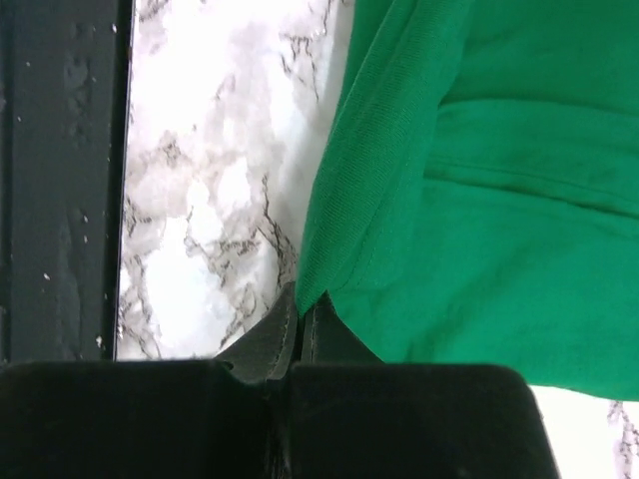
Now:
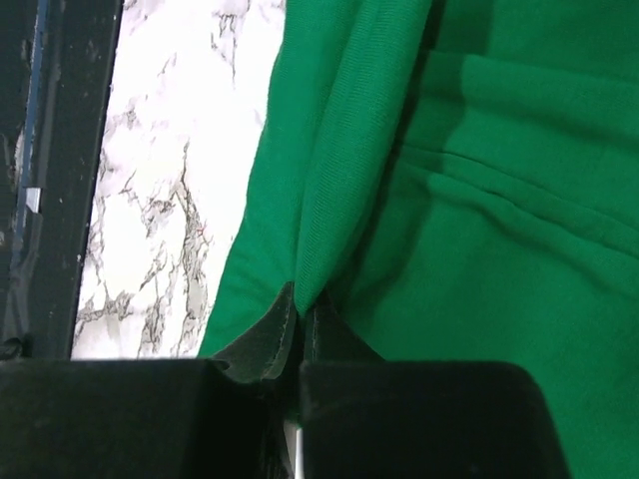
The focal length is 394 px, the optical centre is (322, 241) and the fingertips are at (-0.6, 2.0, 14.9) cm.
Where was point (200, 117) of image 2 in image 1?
[279, 144]
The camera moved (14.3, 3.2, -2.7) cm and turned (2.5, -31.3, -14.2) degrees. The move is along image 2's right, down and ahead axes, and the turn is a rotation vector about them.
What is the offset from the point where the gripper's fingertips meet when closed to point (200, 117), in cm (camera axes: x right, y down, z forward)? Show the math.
In image 1: (279, 144)
Lens distortion: small
With the camera's turn undone = (279, 144) rotated by (-2.5, 31.3, 14.2) degrees = (530, 173)
Parallax in x = 530 - 200 = 330 px
Pixels from centre = 530 - 322 = 208 px
Depth = (focal length * move right - pixels from centre * move ahead) / parallax = (394 * 14.3 - 208 * (-2.7)) / 330 = (5634.2 - (-561.6)) / 330 = 6195.8 / 330 = 18.8 cm
Right of the camera = (x - centre x) * depth / focal length = (200 - 322) * 18.8 / 394 = -5.8 cm
Down from the camera = (y - centre y) * depth / focal length = (117 - 241) * 18.8 / 394 = -5.9 cm
Offset = (right, down, depth) - fingertips = (-5.8, -5.9, 18.8) - (-0.6, 2.0, 14.9) = (-5.2, -7.9, 3.9) cm
Would the fingertips close on that exact spot? no
